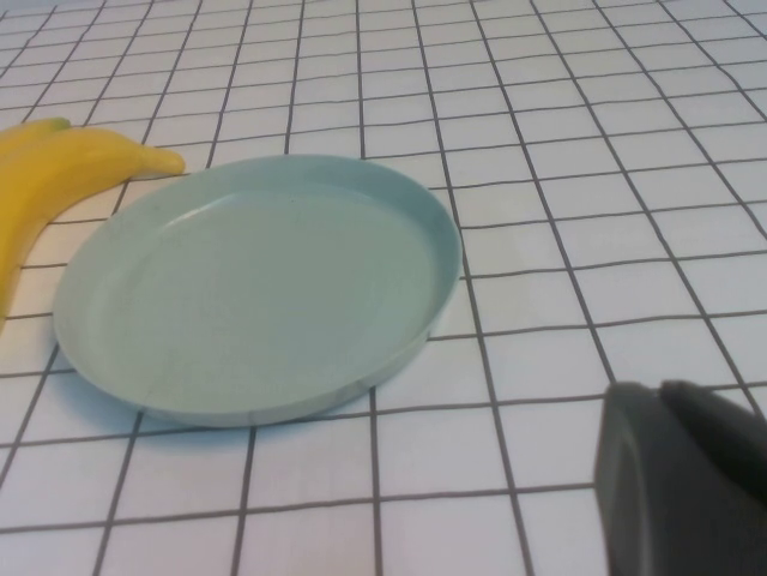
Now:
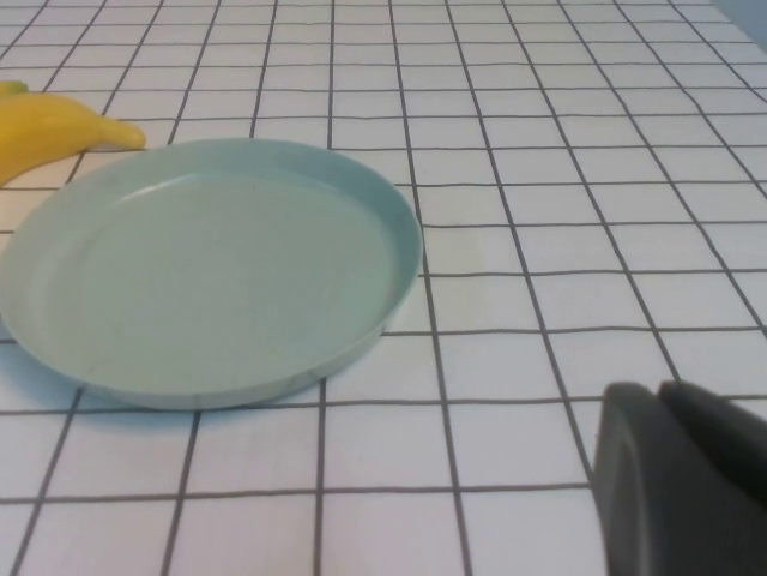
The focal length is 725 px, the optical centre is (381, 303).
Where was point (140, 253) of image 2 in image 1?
[188, 276]
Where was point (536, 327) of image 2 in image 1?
[583, 321]
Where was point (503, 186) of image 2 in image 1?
[540, 181]
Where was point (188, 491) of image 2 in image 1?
[249, 506]
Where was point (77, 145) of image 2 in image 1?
[121, 175]
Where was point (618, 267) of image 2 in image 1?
[664, 254]
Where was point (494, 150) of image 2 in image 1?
[528, 145]
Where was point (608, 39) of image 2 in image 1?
[637, 21]
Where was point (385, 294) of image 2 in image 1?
[428, 299]
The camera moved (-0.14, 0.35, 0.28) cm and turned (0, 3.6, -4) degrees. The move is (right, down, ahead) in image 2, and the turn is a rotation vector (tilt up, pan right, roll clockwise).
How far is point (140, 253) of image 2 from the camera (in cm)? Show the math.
Same point in image 1: (188, 276)
Lens distortion: small
Without the rotation = (188, 276) rotated by (0, -3.6, 4) degrees = (141, 260)
Parallax in y = 260 - 253 = 7 px, too small to triangulate
Depth by eye ≈ 35.9 cm
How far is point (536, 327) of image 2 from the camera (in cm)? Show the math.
Same point in image 1: (583, 321)
Lens distortion: small
Without the rotation = (583, 321) rotated by (0, -3.6, 4) degrees = (533, 333)
Parallax in y = 333 - 327 = 6 px, too small to triangulate
Depth by eye ≈ 32.7 cm
